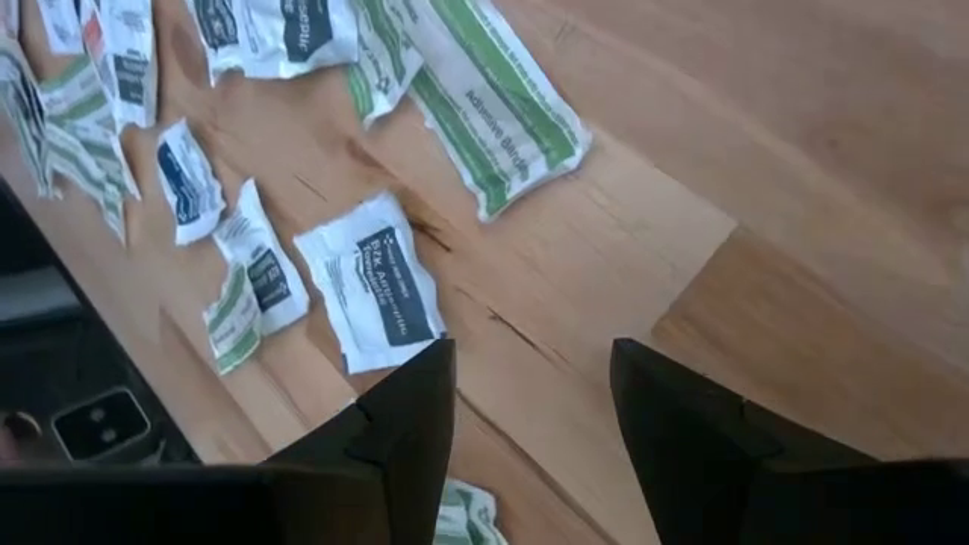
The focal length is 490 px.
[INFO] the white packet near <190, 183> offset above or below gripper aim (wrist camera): Up: 1.7 centimeters.
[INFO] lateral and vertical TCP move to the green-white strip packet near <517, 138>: Left: 0.5 centimeters, up: 4.5 centimeters.
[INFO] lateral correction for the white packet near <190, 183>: Left.
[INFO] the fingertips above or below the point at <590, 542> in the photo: Above.
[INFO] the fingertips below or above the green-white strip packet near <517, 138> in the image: Below.
